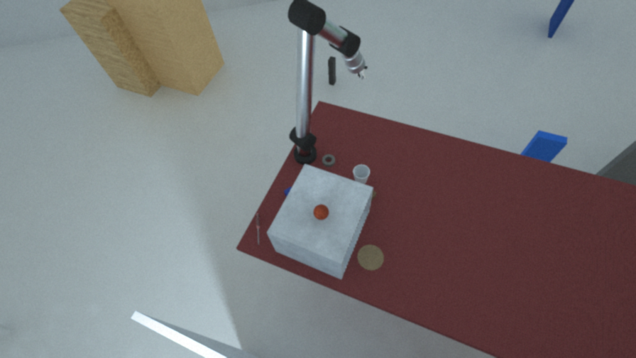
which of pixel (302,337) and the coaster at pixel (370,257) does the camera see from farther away Checking pixel (302,337) against the coaster at pixel (370,257), the farther from the camera turns out to be pixel (302,337).
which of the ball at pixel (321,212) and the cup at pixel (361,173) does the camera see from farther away Checking the ball at pixel (321,212) against the cup at pixel (361,173), the farther from the camera turns out to be the cup.
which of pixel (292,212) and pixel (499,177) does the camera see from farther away Checking pixel (292,212) against pixel (499,177), the farther from the camera turns out to be pixel (499,177).
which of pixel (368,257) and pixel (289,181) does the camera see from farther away Checking pixel (368,257) against pixel (289,181), the farther from the camera turns out to be pixel (289,181).
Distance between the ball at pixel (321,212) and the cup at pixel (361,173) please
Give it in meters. The segment joining the ball at pixel (321,212) and the cup at pixel (361,173) has a length of 0.4 meters.
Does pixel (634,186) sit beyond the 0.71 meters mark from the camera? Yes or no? Yes.
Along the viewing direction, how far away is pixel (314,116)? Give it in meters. In this image, the depth of pixel (314,116) is roughly 1.8 meters.
